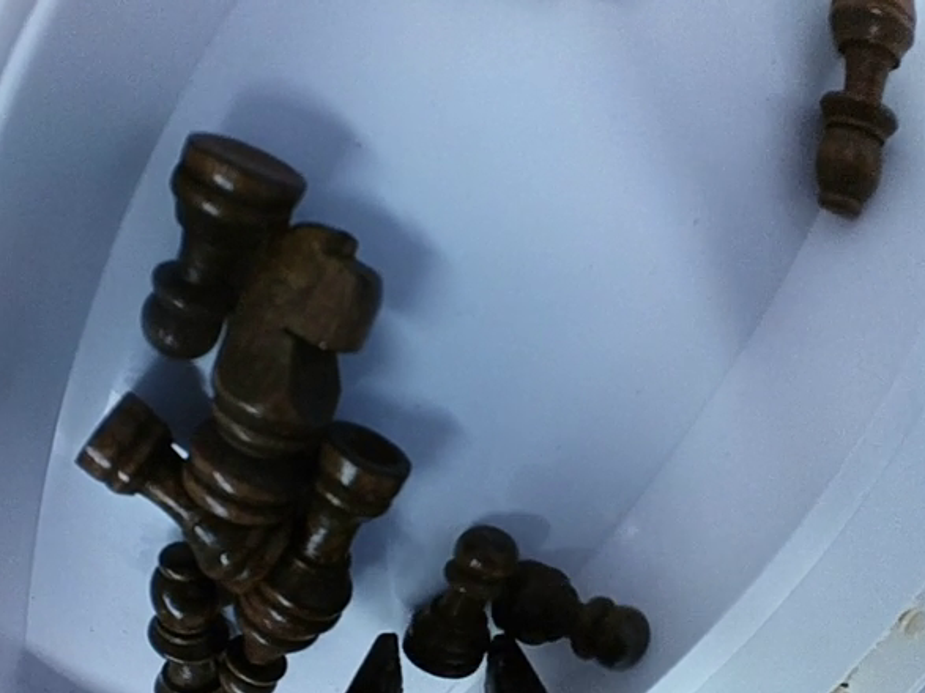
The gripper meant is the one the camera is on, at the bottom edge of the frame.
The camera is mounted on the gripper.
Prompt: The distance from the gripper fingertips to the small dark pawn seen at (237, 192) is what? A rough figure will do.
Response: 9 cm.

